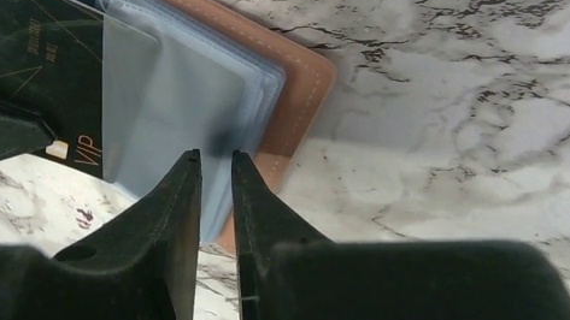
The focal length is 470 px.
[request] Suppose a caption reads 'the dark credit card at column 43, row 61 appears on the right side of the translucent pocket leaf at column 172, row 110'. Is the caption in error?
[reply] Yes
[request] Put a dot at the midpoint of the dark credit card at column 43, row 61 and the translucent pocket leaf at column 172, row 110: is the translucent pocket leaf at column 172, row 110 to the dot's right or left?
[reply] Right
